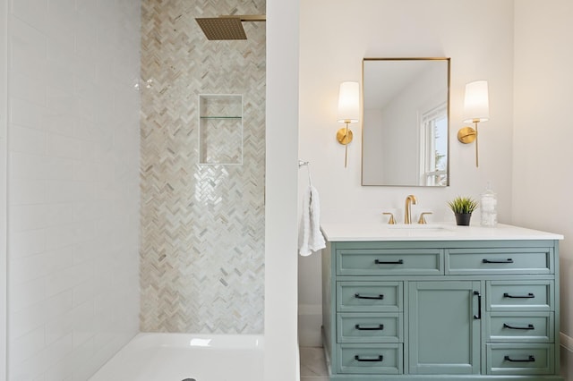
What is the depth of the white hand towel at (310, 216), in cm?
187.5
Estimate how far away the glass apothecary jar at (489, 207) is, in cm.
234.2
